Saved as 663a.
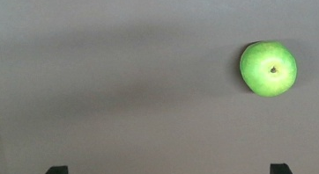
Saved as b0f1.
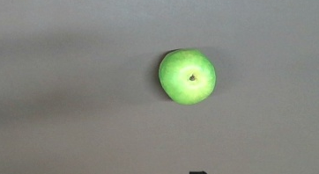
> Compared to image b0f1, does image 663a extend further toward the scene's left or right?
left
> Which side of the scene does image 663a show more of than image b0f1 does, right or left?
left
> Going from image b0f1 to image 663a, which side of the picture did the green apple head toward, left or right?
right
